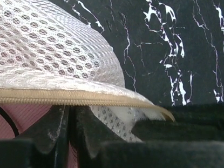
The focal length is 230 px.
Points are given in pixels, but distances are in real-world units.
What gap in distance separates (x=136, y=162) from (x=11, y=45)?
10.0cm

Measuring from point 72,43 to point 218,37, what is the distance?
1.086ft

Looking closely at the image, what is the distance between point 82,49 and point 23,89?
1.58 inches

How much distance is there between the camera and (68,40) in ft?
0.396

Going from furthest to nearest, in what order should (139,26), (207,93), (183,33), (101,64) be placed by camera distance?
(207,93) → (183,33) → (139,26) → (101,64)

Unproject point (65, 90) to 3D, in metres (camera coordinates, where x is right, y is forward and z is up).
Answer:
(-0.022, 0.105, -0.003)

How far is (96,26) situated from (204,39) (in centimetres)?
19.7

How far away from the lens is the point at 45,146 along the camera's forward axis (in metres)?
0.071

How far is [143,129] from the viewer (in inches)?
5.54

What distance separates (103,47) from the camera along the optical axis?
0.460ft

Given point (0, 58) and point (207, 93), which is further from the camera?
point (207, 93)

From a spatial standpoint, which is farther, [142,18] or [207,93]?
[207,93]

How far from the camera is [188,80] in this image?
35.8cm

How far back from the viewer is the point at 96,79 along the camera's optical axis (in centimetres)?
12.6

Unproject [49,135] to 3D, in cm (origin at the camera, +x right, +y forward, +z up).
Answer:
(-2.3, 8.3, -1.9)

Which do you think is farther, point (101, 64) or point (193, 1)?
point (193, 1)

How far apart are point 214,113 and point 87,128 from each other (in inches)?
2.74

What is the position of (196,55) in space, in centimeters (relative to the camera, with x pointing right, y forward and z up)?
(12.1, 36.1, 4.2)

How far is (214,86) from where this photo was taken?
1.322 feet

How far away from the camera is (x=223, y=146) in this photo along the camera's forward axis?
37 millimetres

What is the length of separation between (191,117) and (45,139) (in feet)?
0.271

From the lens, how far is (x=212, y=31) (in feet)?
1.241

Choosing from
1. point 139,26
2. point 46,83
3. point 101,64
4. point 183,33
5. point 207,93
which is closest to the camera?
point 46,83
